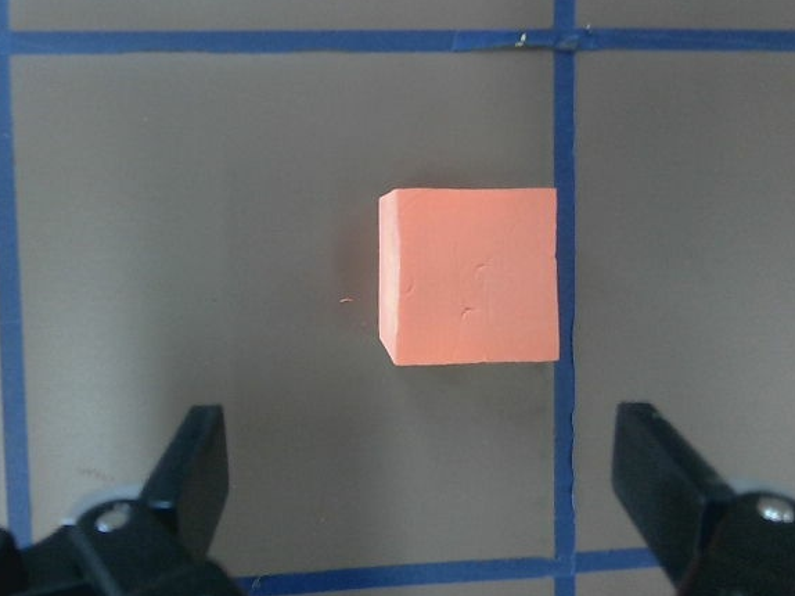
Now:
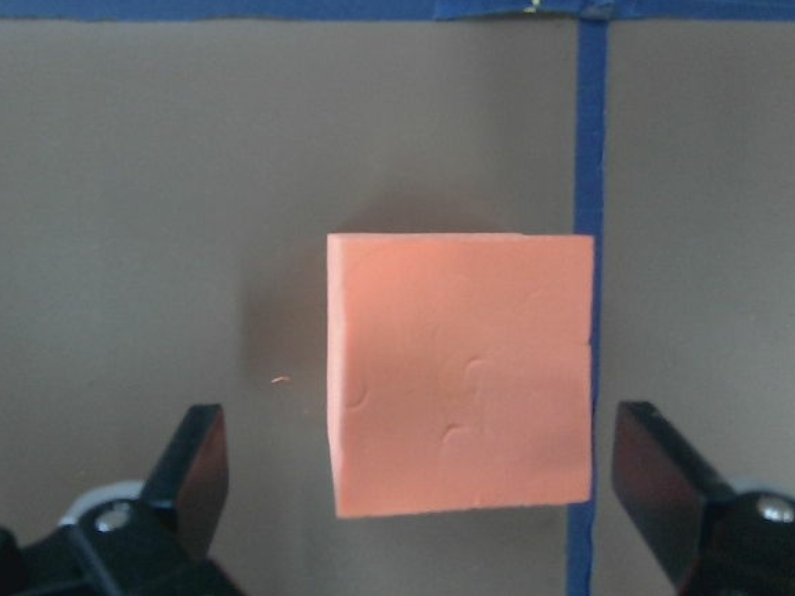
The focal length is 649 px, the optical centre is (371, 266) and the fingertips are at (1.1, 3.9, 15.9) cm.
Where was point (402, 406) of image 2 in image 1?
[436, 294]
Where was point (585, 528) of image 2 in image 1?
[567, 415]
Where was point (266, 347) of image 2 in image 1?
[336, 277]
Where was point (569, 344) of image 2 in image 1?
[541, 256]
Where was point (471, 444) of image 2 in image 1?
[480, 320]
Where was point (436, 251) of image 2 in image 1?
[455, 198]
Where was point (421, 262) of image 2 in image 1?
[445, 204]
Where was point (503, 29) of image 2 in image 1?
[501, 58]
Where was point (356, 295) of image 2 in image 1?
[406, 224]
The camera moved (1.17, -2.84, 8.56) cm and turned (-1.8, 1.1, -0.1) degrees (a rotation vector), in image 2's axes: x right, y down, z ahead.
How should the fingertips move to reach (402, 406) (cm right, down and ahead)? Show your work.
Same point in image 1: (436, 294)
Lens distortion: small
Without the rotation = (436, 294) rotated by (1.8, -1.1, 0.1) degrees = (423, 274)
Disparity in y = 274 - 406 = -132 px
Pixels from centre = 274 - 266 = 8 px
Depth = (focal length × move down - pixels from centre × move ahead) / disparity = (649 × (-2.84) - 8 × 8.56) / (-132) = (-1843.16 - 68.48) / (-132) = -1911.64 / (-132) = 14.5 cm
Right of the camera = (x - centre x) × depth / focal length = (402 - 371) × 14.5 / 649 = 0.7 cm
Down from the camera = (y - centre y) × depth / focal length = (406 - 266) × 14.5 / 649 = 3.1 cm
Offset = (right, down, depth) - fingertips = (0.7, 3.1, 14.5) - (1.1, 3.9, 15.9) = (-0.4, -0.8, -1.4) cm
Between the fingers? maybe
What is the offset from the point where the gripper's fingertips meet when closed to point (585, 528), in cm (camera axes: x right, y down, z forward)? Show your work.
Same point in image 1: (567, 415)
Lens distortion: small
Without the rotation = (567, 415) rotated by (1.8, -1.1, 0.1) degrees = (552, 393)
Disparity in y = 393 - 528 = -135 px
Pixels from centre = 393 - 266 = 127 px
Depth = (focal length × move down - pixels from centre × move ahead) / disparity = (649 × (-2.84) - 127 × 8.56) / (-135) = (-1843.16 - 1087.12) / (-135) = -2930.28 / (-135) = 21.7 cm
Right of the camera = (x - centre x) × depth / focal length = (585 - 371) × 21.7 / 649 = 7.2 cm
Down from the camera = (y - centre y) × depth / focal length = (528 - 266) × 21.7 / 649 = 8.8 cm
Offset = (right, down, depth) - fingertips = (7.2, 8.8, 21.7) - (1.1, 3.9, 15.9) = (6.1, 4.9, 5.8) cm
Between the fingers? no
